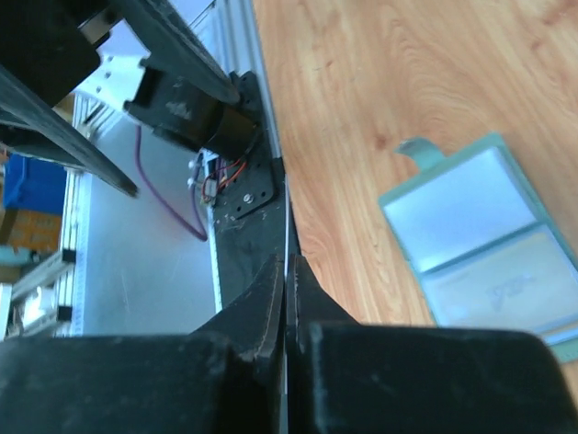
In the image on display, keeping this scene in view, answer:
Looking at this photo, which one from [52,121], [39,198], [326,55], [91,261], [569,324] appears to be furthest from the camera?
[39,198]

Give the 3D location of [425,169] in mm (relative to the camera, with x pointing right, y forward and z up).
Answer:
(107, 309, 37)

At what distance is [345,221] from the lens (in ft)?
1.254

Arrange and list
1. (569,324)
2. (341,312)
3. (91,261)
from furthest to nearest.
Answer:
(91,261), (569,324), (341,312)

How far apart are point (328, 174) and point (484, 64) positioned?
16.9 cm

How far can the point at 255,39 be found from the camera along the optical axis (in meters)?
0.553

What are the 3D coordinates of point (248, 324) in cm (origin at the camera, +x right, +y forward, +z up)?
(-0.8, 8.1, -2.2)

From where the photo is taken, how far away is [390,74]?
0.389m

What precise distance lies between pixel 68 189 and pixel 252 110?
57.2 centimetres

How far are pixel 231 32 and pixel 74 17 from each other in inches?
18.12

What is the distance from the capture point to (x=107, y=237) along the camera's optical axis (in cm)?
68.5

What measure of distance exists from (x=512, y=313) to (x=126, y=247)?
0.556m

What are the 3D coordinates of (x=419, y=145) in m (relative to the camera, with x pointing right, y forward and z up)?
(0.112, 0.338, 0.061)

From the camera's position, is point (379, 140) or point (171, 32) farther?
point (379, 140)

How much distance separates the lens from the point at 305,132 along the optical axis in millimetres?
445

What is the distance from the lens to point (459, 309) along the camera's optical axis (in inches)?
11.19

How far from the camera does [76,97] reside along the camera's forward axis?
3.241ft

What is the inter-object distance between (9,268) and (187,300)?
3193mm

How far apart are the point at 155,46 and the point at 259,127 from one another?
30.8 cm

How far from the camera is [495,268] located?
0.276 metres

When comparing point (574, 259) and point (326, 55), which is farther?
point (326, 55)

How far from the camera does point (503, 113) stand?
311 millimetres

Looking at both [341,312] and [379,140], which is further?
[379,140]
